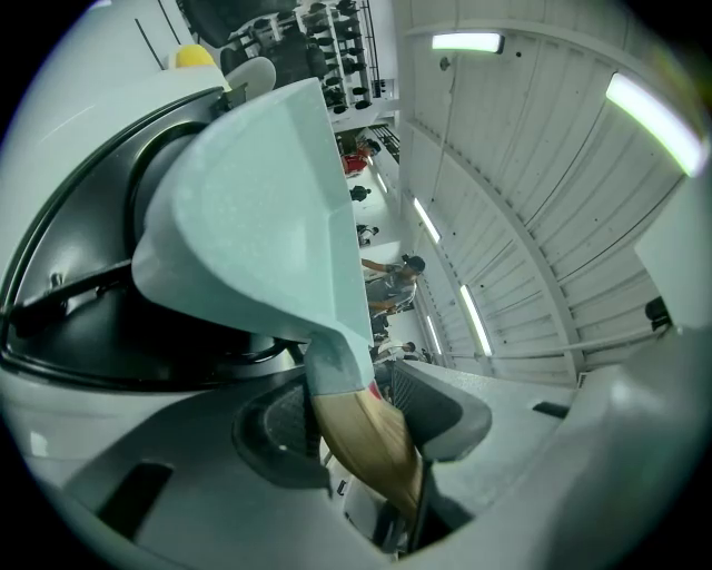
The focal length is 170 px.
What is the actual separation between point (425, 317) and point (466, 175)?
3181 millimetres

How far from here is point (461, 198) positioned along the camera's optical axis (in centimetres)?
228.6

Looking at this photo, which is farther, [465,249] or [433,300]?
[433,300]

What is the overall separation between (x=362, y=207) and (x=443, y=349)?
13.592 ft

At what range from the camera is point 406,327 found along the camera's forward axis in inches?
159.05

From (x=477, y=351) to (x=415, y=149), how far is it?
421.5cm

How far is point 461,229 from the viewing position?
8.465 feet

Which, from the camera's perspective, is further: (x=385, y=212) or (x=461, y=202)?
(x=385, y=212)

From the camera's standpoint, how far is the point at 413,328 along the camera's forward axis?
4008mm

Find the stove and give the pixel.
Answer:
(100, 323)

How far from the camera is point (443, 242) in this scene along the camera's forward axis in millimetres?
3299

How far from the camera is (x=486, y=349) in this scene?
2000 millimetres

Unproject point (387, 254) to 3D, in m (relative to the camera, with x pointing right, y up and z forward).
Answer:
(0.742, 0.715, 4.048)

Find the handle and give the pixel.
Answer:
(367, 440)

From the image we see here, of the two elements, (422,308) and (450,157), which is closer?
(450,157)

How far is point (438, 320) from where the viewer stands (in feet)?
12.84

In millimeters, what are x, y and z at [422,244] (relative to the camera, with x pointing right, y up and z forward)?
(1556, 941, 3838)

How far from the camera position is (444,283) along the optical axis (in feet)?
12.03

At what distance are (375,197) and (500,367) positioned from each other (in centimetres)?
454.3

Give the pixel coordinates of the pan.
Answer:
(267, 212)
